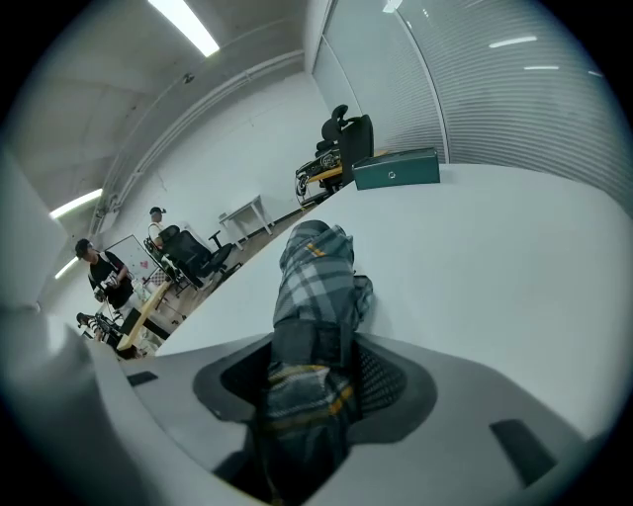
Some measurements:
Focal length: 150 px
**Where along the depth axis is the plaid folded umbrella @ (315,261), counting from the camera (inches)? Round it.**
approximately 4 in

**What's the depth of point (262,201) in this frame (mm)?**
approximately 2797 mm

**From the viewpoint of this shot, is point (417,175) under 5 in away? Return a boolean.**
false

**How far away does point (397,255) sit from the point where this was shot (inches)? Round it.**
approximately 7 in

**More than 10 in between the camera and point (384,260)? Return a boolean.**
false

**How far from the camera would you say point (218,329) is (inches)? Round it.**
approximately 8 in

